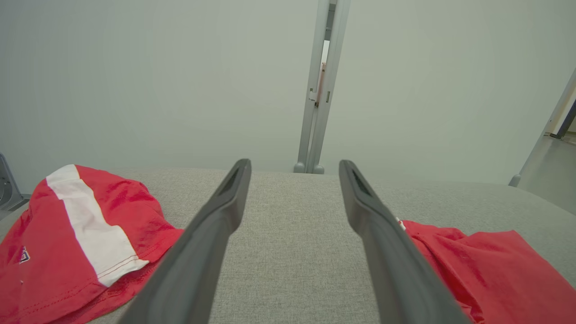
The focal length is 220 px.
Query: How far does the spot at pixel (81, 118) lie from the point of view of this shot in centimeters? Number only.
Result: 64.3
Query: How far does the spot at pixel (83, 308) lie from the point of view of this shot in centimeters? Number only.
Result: 17.9
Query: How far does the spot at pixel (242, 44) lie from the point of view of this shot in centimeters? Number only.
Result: 61.6
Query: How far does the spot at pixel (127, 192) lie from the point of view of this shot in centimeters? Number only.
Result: 29.6
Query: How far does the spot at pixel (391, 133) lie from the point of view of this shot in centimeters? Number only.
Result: 77.2
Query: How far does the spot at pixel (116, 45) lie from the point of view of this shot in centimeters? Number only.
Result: 57.8
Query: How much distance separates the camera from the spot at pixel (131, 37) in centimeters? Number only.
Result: 57.6
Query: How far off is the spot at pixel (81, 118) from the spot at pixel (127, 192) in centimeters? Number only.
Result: 55.8
